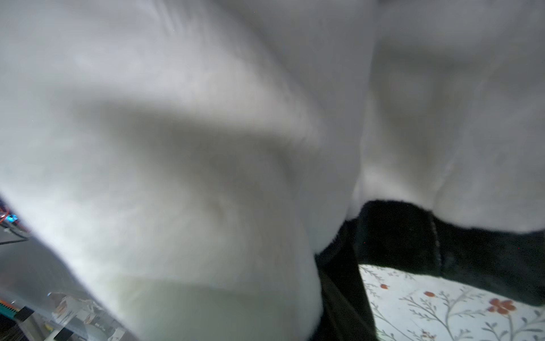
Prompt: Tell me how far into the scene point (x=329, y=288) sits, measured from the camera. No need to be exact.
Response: 0.07 metres or so.

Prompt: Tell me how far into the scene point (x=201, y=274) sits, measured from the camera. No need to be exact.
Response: 0.06 metres or so.

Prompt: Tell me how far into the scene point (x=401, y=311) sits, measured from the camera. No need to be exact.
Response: 0.19 metres or so.

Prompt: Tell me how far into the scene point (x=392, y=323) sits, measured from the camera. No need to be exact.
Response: 0.20 metres or so.

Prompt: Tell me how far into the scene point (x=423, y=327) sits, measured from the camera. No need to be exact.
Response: 0.20 metres or so.

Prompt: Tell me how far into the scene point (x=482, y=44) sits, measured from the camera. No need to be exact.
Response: 0.09 metres or so.

